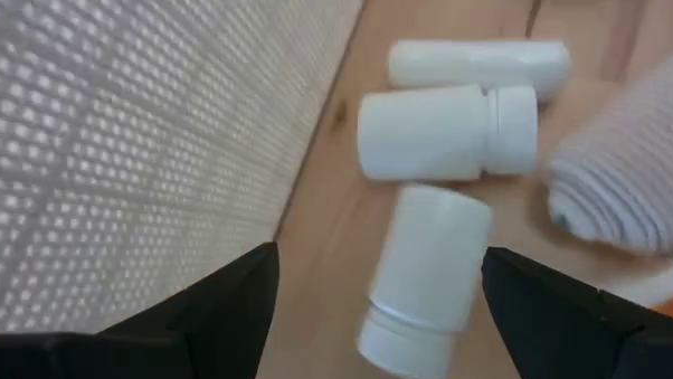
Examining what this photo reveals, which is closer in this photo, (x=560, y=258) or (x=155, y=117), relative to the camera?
(x=155, y=117)

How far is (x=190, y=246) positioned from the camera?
13.2cm

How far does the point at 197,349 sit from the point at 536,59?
164mm

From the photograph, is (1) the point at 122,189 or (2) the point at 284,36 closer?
(1) the point at 122,189

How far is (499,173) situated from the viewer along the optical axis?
0.156 meters

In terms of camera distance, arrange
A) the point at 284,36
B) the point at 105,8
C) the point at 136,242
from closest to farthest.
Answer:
the point at 105,8 → the point at 136,242 → the point at 284,36

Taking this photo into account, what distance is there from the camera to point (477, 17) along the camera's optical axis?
19.0 centimetres

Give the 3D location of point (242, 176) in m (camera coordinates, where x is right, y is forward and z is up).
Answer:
(-0.038, 0.149, 0.005)

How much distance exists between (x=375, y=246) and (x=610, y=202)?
10.0 cm

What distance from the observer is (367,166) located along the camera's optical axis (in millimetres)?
168

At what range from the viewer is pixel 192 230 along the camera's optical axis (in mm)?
131

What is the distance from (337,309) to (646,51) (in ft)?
0.612

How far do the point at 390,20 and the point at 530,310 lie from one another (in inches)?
7.05

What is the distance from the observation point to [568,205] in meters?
0.130

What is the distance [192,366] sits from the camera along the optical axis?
0.059 metres

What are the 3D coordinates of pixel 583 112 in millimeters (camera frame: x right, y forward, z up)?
(113, 161, 35)

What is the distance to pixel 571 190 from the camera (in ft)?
0.420

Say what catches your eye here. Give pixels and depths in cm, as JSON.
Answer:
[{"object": "white roll", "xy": [477, 64], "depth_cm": 15.7}, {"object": "small white bottle", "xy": [426, 277], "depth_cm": 13.6}, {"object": "grey towel roll", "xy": [642, 182], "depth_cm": 11.5}]
